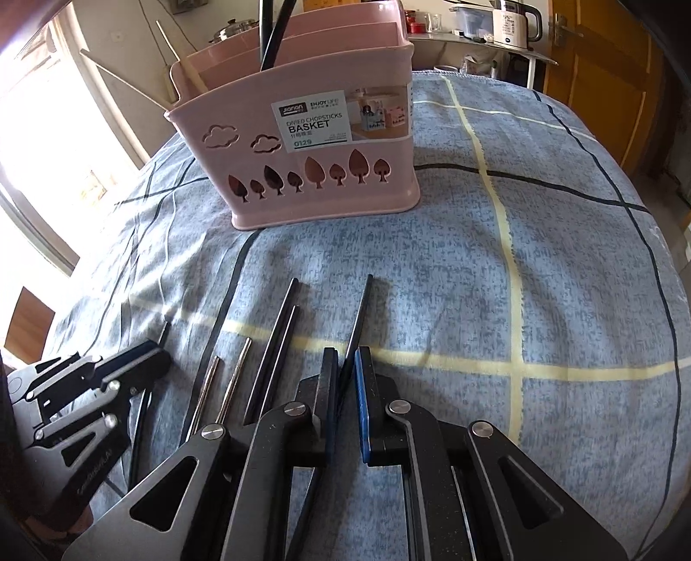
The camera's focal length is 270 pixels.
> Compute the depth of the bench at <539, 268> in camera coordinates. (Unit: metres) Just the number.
0.126
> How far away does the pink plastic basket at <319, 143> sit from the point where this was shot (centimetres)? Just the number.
13.4
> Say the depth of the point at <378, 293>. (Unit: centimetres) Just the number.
14.2
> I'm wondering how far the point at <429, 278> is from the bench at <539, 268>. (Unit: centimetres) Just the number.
7.1
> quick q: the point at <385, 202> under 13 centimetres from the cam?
Nope
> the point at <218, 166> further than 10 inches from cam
Nope
